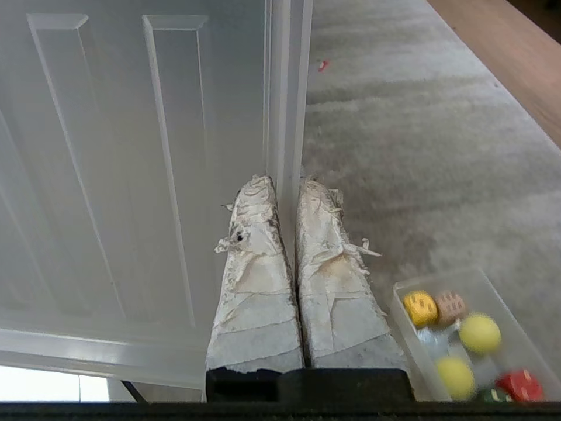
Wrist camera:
lens-to-beige die seen at (450, 305) distance: 693 millimetres
estimated depth of the yellow die seen at (420, 307): 688 millimetres
camera-to-red die seen at (518, 385) distance: 618 millimetres
the surface at (321, 151) distance from viewpoint: 1002 millimetres
